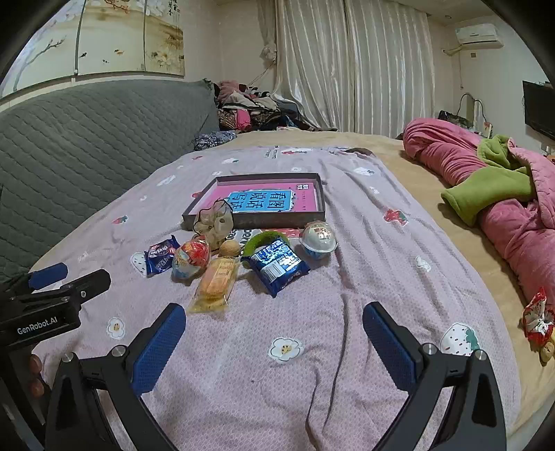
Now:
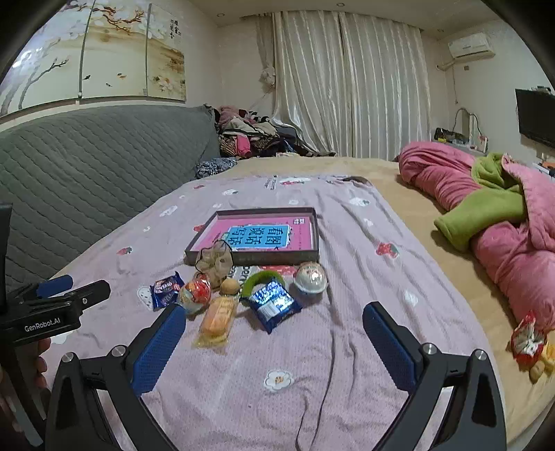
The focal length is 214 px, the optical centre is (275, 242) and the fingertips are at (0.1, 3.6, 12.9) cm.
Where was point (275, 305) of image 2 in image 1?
[280, 264]
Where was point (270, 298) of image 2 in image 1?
[274, 258]
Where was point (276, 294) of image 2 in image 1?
[281, 254]
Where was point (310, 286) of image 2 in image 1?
[319, 246]
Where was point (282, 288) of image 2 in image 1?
[288, 247]
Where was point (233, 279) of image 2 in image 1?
[233, 241]
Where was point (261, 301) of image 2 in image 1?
[265, 261]
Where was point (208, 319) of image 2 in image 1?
[206, 281]
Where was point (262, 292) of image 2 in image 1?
[265, 251]
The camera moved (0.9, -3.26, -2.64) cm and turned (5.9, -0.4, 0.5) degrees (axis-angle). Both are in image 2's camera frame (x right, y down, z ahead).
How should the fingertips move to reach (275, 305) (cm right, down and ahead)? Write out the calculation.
Match in image 1: (280, 264)
Lens distortion: too large to triangulate
Depth by eye ≈ 29.7 cm
Right of the camera ≈ 0.0 cm
Down from the camera ≈ 9.0 cm
Offset = (right, down, depth) - fingertips = (0.0, 9.0, 29.7) - (0.1, 3.6, 12.9) = (-0.1, 5.4, 16.8) cm
Is that point where the fingertips would close? no
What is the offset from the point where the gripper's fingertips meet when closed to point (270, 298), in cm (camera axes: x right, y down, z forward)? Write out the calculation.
Match in image 1: (274, 258)
Lens distortion: too large to triangulate
Depth by eye ≈ 30.2 cm
Right of the camera ≈ -0.8 cm
Down from the camera ≈ 8.1 cm
Offset = (right, down, depth) - fingertips = (-0.8, 8.1, 30.2) - (0.1, 3.6, 12.9) = (-0.9, 4.5, 17.3) cm
Is that point where the fingertips would close? no
